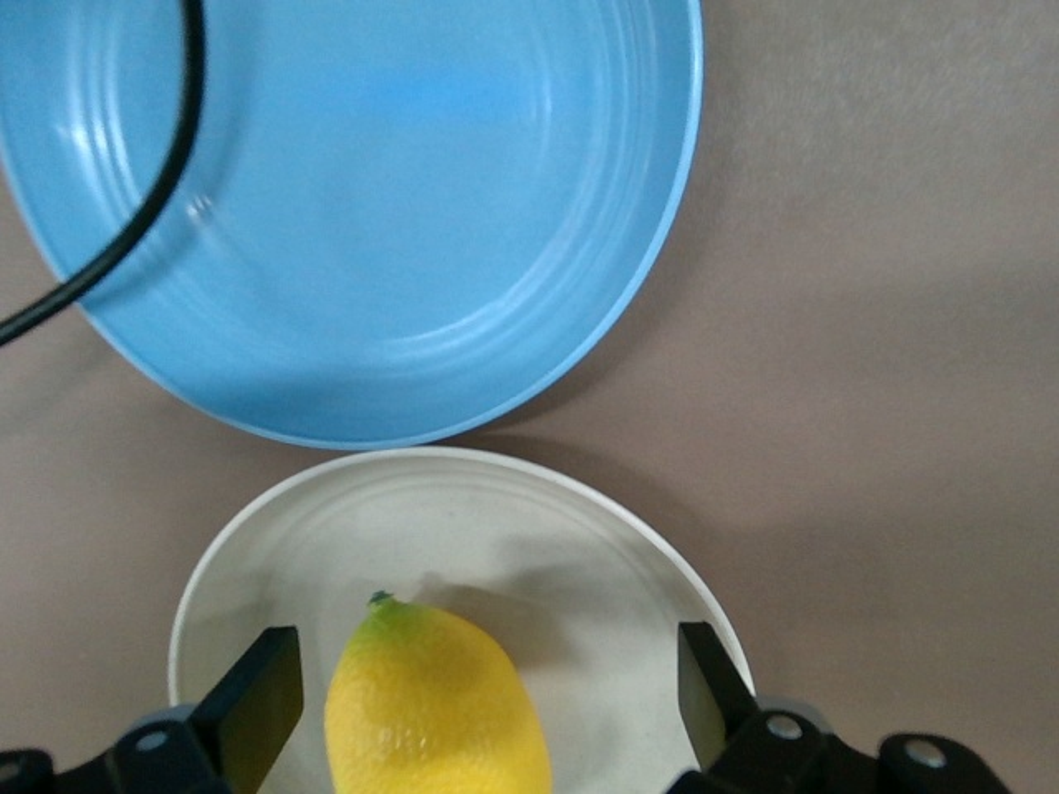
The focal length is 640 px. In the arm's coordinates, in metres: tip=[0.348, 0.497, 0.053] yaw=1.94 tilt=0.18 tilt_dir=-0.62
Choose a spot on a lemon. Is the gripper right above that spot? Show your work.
Lemon: pixel (439, 703)
Going straight down, the gripper lands at: (516, 563)
Gap right in the image ≈ -0.015 m
Gap up in the image ≈ -0.021 m
Image right, in the arm's axes = (cos(yaw), sin(yaw)) = (cos(1.94), sin(1.94)) = (-0.361, 0.933)
Image up, in the arm's axes = (-sin(yaw), cos(yaw)) = (-0.933, -0.361)
Move = gap right · image right + gap up · image up = -0.015 · (-0.361, 0.933) + (-0.021) · (-0.933, -0.361) = (0.025, -0.006) m
Target = tip + move = (0.348, 0.497) + (0.025, -0.006) = (0.373, 0.491) m
Length of the move = √(0.025² + (-0.006)²) = 0.026 m
Lined up (within 0.02 m)? 0.026 ≥ 0.02, so no
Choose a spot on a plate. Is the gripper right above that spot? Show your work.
Plate: pixel (571, 536)
Going straight down, the gripper lands at: (516, 563)
Gap right in the image ≈ 0.017 m
Gap up in the image ≈ 0.011 m
Image right, in the arm's axes = (cos(yaw), sin(yaw)) = (cos(1.94), sin(1.94)) = (-0.361, 0.933)
Image up, in the arm's axes = (-sin(yaw), cos(yaw)) = (-0.933, -0.361)
Move = gap right · image right + gap up · image up = 0.017 · (-0.361, 0.933) + 0.011 · (-0.933, -0.361) = (-0.016, 0.012) m
Target = tip + move = (0.348, 0.497) + (-0.016, 0.012) = (0.332, 0.509) m
Length of the move = √((-0.016)² + 0.012²) = 0.02000 m
Lined up (within 0.02 m)? 0.02000 ≥ 0.02, so no
